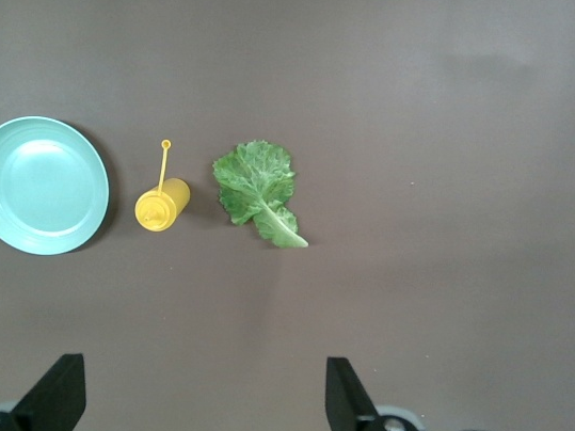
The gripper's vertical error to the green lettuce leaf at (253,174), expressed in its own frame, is 2.7 in up.
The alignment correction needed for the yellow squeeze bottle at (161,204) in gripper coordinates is 2.7 in to the left and 1.5 in up.
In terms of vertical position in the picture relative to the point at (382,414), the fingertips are further up.
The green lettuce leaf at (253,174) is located 17.4 in from the end effector's fingertips.
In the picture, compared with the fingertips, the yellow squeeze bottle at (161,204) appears higher.
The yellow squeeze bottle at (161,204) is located 12.4 in from the end effector's fingertips.
